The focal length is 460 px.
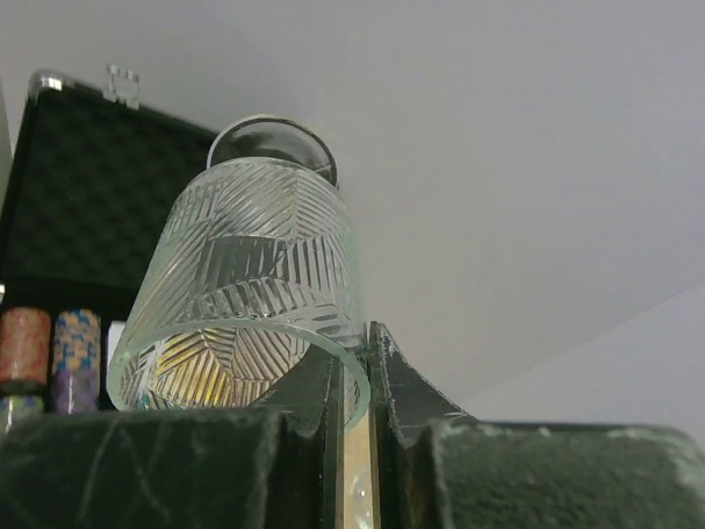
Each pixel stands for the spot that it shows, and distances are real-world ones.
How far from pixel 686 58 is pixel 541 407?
44.3 cm

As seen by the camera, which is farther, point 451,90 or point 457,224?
point 457,224

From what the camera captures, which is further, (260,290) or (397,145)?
(397,145)

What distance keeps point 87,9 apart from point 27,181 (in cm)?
20.4

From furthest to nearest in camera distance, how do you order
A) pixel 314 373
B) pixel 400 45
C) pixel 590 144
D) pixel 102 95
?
pixel 590 144
pixel 400 45
pixel 102 95
pixel 314 373

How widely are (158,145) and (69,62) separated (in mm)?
191

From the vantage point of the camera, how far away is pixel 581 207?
1.726 feet

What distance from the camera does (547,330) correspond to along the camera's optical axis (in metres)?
0.646

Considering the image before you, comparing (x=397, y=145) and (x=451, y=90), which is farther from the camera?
(x=397, y=145)

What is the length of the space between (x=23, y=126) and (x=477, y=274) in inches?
19.85

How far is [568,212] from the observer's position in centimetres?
53.1

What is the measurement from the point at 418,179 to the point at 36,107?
0.368 metres

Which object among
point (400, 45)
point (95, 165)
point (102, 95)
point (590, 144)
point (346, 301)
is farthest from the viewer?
point (590, 144)

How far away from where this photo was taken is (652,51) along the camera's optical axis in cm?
42.8

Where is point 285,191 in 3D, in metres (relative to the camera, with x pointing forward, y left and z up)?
(0.139, 0.020, 0.022)

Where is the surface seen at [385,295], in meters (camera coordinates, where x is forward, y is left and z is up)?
(0.649, -0.046, -0.045)

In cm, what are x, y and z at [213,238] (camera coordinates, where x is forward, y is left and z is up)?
(12.2, 3.7, 0.7)

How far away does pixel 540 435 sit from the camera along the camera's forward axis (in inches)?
1.29

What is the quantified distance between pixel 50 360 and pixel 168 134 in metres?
0.237

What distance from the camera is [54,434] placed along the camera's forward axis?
3.3cm

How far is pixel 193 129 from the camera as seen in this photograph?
42.7cm

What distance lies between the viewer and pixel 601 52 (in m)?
0.435

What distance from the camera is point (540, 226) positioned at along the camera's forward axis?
54.9 centimetres
